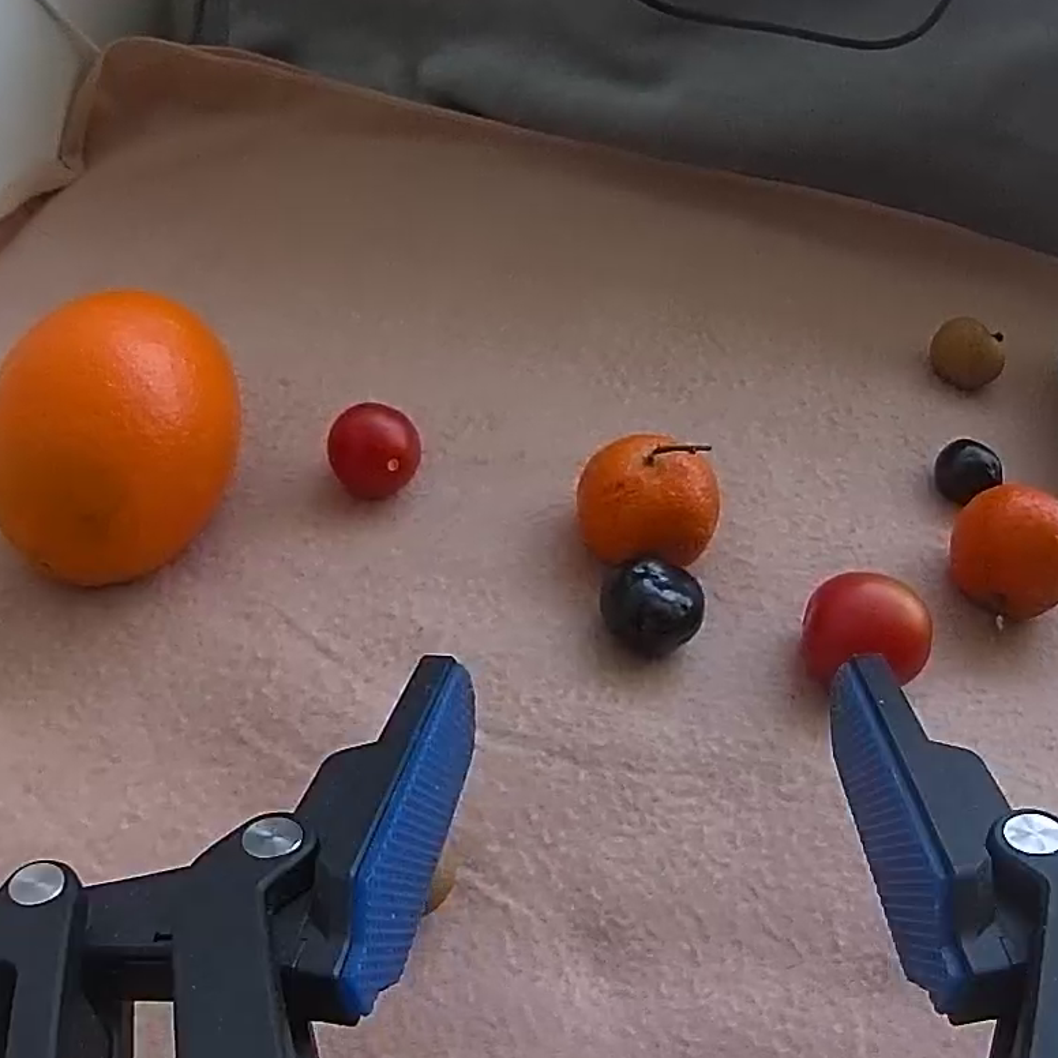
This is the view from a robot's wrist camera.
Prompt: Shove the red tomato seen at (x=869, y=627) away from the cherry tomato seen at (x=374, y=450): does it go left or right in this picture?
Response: Right.

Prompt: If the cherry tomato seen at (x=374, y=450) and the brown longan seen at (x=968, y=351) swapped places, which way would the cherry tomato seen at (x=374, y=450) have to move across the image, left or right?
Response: Right.

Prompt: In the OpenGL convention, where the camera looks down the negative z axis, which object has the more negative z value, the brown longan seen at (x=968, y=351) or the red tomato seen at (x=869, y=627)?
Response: The brown longan.

